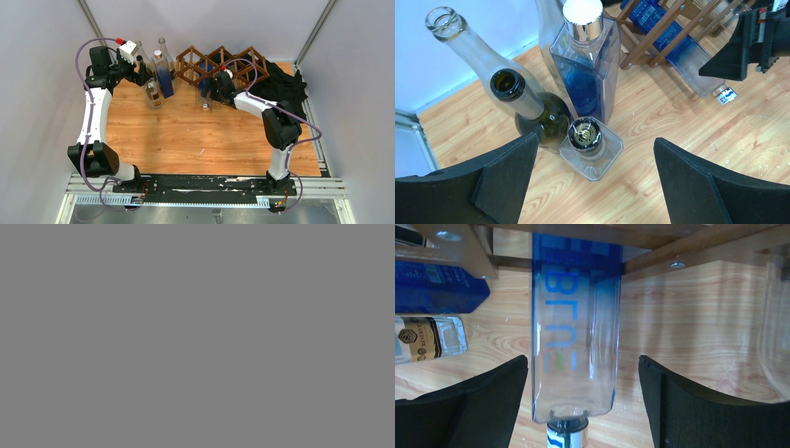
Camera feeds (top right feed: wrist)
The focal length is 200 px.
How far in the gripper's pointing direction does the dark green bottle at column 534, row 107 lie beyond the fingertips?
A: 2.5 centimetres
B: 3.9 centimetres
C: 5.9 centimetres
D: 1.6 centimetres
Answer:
C: 5.9 centimetres
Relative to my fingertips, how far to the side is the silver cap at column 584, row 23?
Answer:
0.9 centimetres to the left
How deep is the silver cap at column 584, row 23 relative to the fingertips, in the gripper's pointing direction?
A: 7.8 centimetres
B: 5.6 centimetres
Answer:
A: 7.8 centimetres
